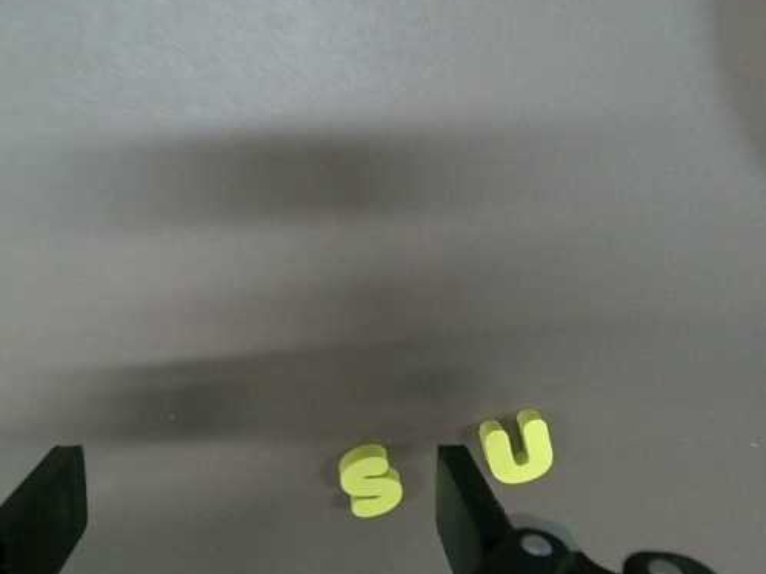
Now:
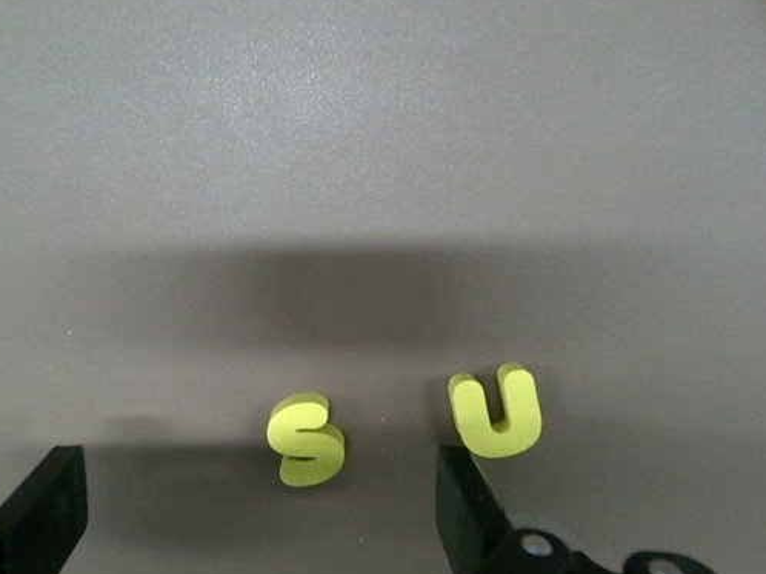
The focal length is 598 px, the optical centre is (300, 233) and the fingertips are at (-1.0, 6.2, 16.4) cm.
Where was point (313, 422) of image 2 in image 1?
[377, 470]
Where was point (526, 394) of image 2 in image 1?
[541, 435]
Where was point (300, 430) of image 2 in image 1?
[367, 477]
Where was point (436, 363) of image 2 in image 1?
[468, 410]
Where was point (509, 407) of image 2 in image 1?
[528, 446]
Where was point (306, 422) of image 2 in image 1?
[372, 471]
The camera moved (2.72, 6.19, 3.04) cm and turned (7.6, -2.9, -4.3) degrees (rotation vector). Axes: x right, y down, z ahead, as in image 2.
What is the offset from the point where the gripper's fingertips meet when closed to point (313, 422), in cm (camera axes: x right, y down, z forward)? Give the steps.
Match in image 1: (377, 470)
Lens distortion: small
Corrected for the turn = (377, 470) rotated by (-7.6, 2.9, 4.3) degrees = (392, 576)
Disparity in y = 576 − 422 = 154 px
Pixels from centre = 576 − 233 = 343 px
Depth = (focal length × move down − pixels from centre × move ahead) / disparity = (598 × 6.19 − 343 × 3.04) / 154 = (3701.62 − 1042.72) / 154 = 2658.9 / 154 = 17.3 cm
Right of the camera = (x − centre x) × depth / focal length = (313 − 300) × 17.3 / 598 = 0.4 cm
Down from the camera = (y − centre y) × depth / focal length = (422 − 233) × 17.3 / 598 = 5.5 cm
From the fingertips = (right, down, depth) − fingertips = (0.4, 5.5, 17.3) − (-1.0, 6.2, 16.4) = (1.4, -0.7, 0.9) cm
Between the fingers? maybe
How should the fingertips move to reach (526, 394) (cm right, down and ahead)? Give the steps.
Match in image 1: (541, 435)
Lens distortion: small
Corrected for the turn = (541, 435) rotated by (-7.6, 2.9, 4.3) degrees = (572, 555)
Disparity in y = 555 − 394 = 161 px
Pixels from centre = 555 − 233 = 322 px
Depth = (focal length × move down − pixels from centre × move ahead) / disparity = (598 × 6.19 − 322 × 3.04) / 161 = (3701.62 − 978.88) / 161 = 2722.74 / 161 = 16.9 cm
Right of the camera = (x − centre x) × depth / focal length = (526 − 300) × 16.9 / 598 = 6.4 cm
Down from the camera = (y − centre y) × depth / focal length = (394 − 233) × 16.9 / 598 = 4.5 cm
From the fingertips = (right, down, depth) − fingertips = (6.4, 4.5, 16.9) − (-1.0, 6.2, 16.4) = (7.4, -1.7, 0.5) cm
Between the fingers? no
